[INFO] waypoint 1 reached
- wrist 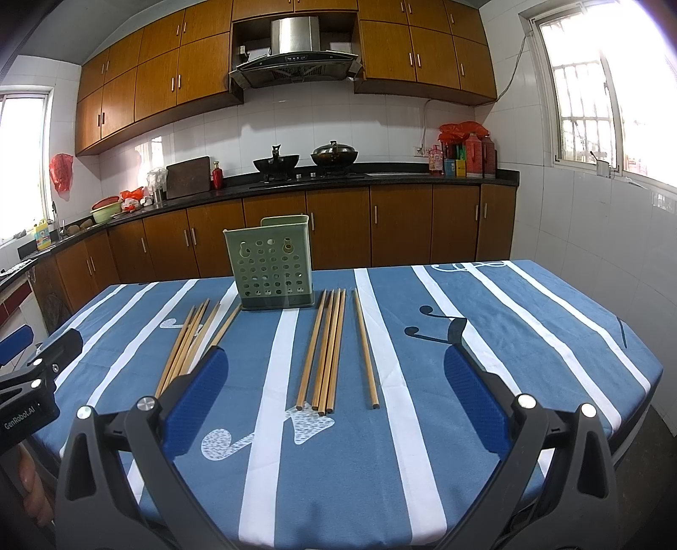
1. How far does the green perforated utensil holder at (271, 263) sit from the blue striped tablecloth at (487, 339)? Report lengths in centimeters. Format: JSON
{"answer_cm": 34.3}
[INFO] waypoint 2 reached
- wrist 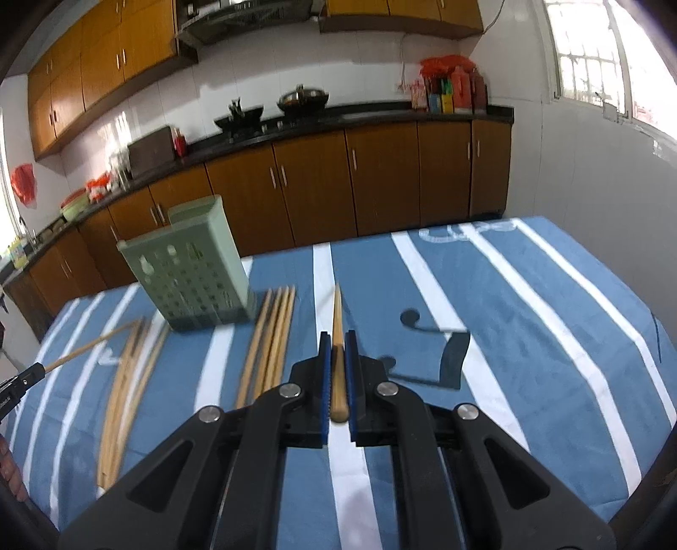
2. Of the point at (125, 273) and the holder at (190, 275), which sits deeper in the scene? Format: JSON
{"answer": "point at (125, 273)"}
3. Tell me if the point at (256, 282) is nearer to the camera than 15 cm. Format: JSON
{"answer": false}
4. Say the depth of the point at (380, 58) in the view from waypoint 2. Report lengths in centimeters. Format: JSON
{"answer_cm": 137.4}
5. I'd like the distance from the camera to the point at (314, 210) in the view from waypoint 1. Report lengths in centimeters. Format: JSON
{"answer_cm": 149.6}
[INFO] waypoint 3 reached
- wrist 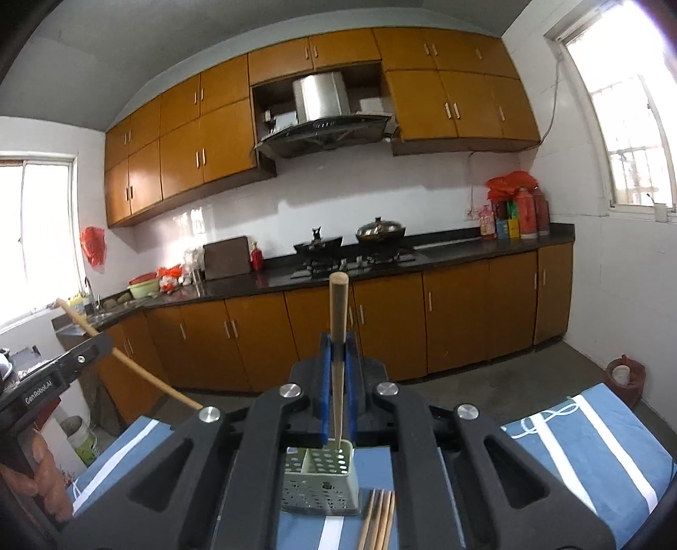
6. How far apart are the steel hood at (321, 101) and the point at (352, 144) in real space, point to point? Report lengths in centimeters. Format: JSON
{"answer_cm": 40.7}
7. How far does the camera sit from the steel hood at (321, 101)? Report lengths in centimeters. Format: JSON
{"answer_cm": 140.8}
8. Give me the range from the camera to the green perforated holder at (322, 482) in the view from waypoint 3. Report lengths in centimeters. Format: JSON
{"answer_cm": 24.4}
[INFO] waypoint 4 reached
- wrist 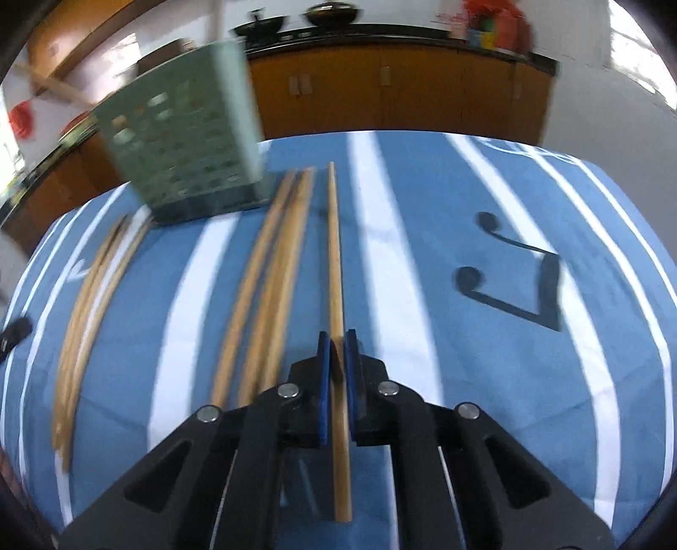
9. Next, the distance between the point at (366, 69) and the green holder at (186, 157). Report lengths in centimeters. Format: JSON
{"answer_cm": 120.3}
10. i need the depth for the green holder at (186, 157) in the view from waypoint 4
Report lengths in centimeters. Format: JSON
{"answer_cm": 16.4}
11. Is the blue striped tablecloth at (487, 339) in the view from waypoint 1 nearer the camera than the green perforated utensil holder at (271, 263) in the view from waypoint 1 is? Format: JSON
{"answer": true}
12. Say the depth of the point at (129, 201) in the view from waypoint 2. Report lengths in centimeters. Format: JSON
{"answer_cm": 112.9}
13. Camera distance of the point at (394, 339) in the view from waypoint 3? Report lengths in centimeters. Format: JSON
{"answer_cm": 142.3}
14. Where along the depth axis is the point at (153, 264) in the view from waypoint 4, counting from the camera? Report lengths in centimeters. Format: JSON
{"answer_cm": 18.3}
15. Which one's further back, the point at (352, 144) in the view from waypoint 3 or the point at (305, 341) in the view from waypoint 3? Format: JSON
{"answer": "point at (352, 144) in the view from waypoint 3"}
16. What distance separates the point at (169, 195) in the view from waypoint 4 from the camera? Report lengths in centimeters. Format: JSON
{"answer_cm": 19.0}
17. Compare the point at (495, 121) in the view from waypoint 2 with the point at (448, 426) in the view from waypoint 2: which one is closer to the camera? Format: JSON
{"answer": "point at (448, 426) in the view from waypoint 2"}
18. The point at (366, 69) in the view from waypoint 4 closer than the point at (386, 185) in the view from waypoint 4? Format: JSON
{"answer": false}
